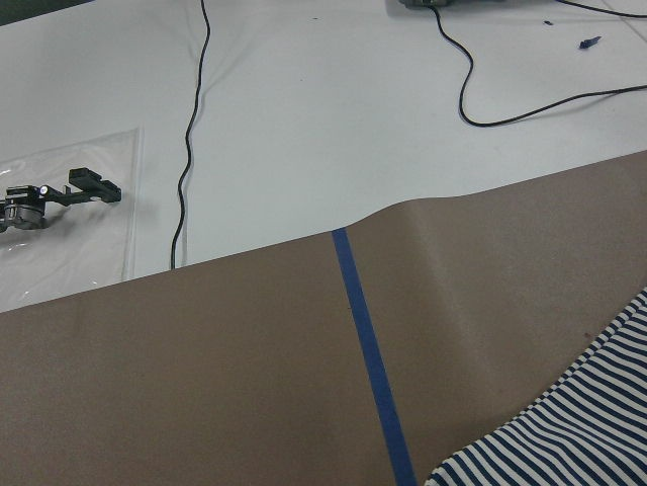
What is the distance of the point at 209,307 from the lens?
0.317 m

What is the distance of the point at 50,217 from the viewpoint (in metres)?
0.533

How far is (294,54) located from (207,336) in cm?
46.3

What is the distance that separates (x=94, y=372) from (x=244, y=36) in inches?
21.21

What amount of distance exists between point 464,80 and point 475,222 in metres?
0.306

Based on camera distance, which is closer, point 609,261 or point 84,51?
point 609,261

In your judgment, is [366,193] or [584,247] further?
[366,193]

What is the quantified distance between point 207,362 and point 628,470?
0.757 feet

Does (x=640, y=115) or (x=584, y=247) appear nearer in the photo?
(x=584, y=247)

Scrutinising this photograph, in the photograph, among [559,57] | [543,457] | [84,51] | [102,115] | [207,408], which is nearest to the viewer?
[543,457]

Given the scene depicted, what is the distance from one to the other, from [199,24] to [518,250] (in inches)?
24.56

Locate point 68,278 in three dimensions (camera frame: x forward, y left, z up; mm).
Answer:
(480, 262, -34)

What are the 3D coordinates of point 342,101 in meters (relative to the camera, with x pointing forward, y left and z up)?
(0.570, -0.022, 0.174)

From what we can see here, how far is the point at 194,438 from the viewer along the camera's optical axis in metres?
0.270

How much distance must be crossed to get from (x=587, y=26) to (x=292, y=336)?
55.7 centimetres

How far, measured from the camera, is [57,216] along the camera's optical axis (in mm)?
532

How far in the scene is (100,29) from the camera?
759 mm

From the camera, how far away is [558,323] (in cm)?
27.3

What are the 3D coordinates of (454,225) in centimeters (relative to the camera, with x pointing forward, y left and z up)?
(32.1, -8.9, 1.4)

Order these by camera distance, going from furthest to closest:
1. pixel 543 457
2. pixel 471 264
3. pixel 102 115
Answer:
1. pixel 102 115
2. pixel 471 264
3. pixel 543 457

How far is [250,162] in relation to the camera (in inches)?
21.10

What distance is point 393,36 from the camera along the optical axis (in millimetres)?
626

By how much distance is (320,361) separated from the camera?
28.3 cm
